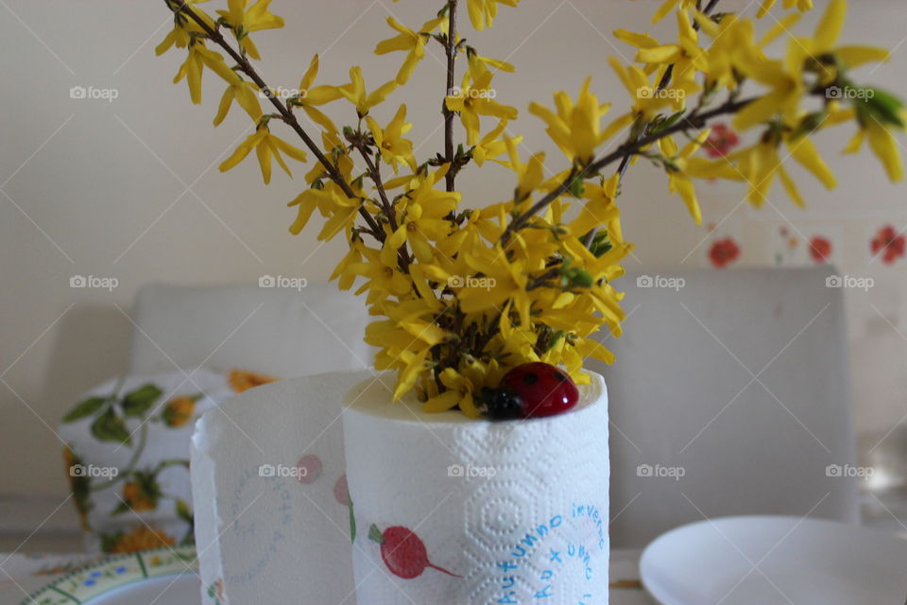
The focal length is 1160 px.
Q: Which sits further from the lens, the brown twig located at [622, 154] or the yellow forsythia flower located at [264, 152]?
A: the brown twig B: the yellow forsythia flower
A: B
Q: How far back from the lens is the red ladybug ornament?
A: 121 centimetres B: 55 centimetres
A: B
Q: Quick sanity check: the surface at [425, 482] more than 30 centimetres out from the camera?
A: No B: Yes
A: B
